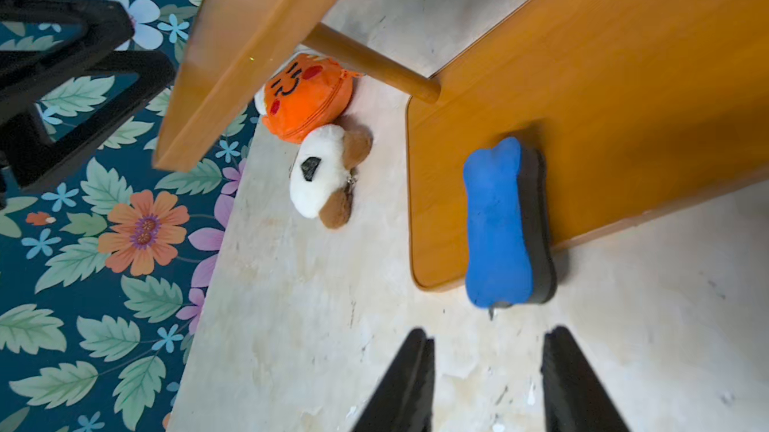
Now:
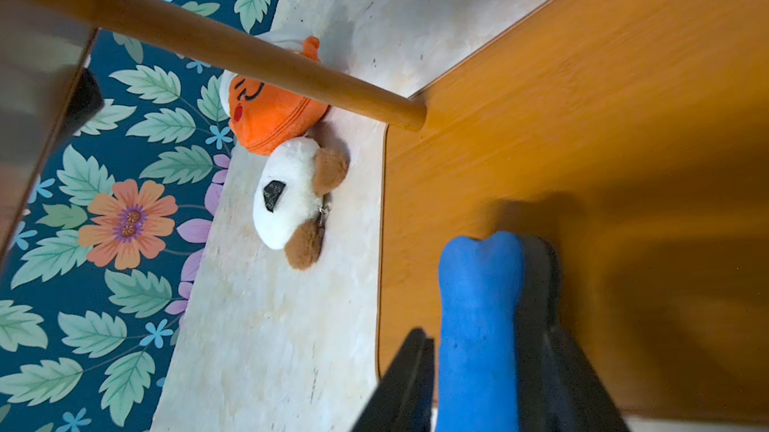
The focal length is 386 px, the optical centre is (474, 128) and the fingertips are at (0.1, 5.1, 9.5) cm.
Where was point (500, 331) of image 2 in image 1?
[508, 195]
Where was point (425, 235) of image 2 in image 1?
[446, 172]
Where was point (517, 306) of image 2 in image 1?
[519, 179]
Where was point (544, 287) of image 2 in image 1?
[535, 171]
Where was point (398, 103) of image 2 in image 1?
[422, 77]
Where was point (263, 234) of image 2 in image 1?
[301, 203]
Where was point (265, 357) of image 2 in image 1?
[301, 311]
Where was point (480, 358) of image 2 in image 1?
[496, 214]
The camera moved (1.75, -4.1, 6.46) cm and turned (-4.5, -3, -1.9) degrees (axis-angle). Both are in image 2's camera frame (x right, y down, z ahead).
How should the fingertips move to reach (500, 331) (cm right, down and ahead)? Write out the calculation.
Same point in image 1: (508, 195)
Lens distortion: small
Without the rotation = (508, 195) rotated by (4.5, 3, 1.9) degrees = (526, 166)
Parallax in y = 166 - 331 = -165 px
Pixels from centre = 166 - 128 = 38 px
Depth = (focal length * move down - pixels from centre * move ahead) / parallax = (386 * (-4.1) - 38 * 6.46) / (-165) = (-1582.6 - 245.48) / (-165) = -1828.08 / (-165) = 11.1 cm
Right of the camera ≈ 0.7 cm
Down from the camera ≈ 5.4 cm
From the fingertips = (right, down, depth) - fingertips = (0.7, 5.4, 11.1) - (0.1, 5.1, 9.5) = (0.6, 0.3, 1.6) cm
If I closed now, would that point be between the fingertips? maybe
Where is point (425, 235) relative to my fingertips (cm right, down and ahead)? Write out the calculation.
Same point in image 1: (446, 172)
Lens distortion: small
Without the rotation = (446, 172) rotated by (4.5, 3, 1.9) degrees = (465, 141)
Parallax in y = 141 - 235 = -94 px
Pixels from centre = 141 - 128 = 13 px
Depth = (focal length * move down - pixels from centre * move ahead) / parallax = (386 * (-4.1) - 13 * 6.46) / (-94) = (-1582.6 - 83.98) / (-94) = -1666.58 / (-94) = 17.7 cm
Right of the camera ≈ -2.3 cm
Down from the camera ≈ 4.6 cm
From the fingertips = (right, down, depth) - fingertips = (-2.3, 4.6, 17.7) - (0.1, 5.1, 9.5) = (-2.4, -0.5, 8.2) cm
If I closed now, would that point be between the fingertips? no
